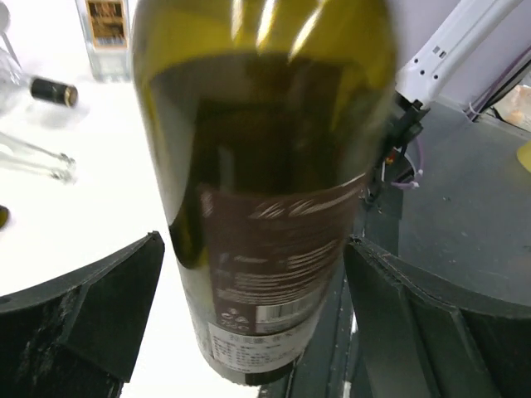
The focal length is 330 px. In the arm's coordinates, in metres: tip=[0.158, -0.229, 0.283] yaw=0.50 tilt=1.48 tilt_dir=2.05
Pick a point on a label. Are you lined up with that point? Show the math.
Label: at (274, 257)
Where the gripper would land, going straight down: (253, 243)
Gap right in the picture: about -0.002 m
Gap up in the picture: about -0.027 m
Picture right, in the arm's axes = (cos(yaw), sin(yaw)) = (cos(0.50), sin(0.50)) = (0.878, 0.479)
Picture up, in the arm's axes = (-sin(yaw), cos(yaw)) = (-0.479, 0.878)
Move = gap right * picture right + gap up * picture up = -0.002 * (0.878, 0.479) + (-0.027) * (-0.479, 0.878) = (0.011, -0.025) m
Goal = tip + move = (0.158, -0.229) + (0.011, -0.025) = (0.169, -0.254) m
Length of the move = sqrt(0.011^2 + (-0.025)^2) = 0.027 m
Lined up (within 0.02 m)? 0.027 >= 0.02, so no
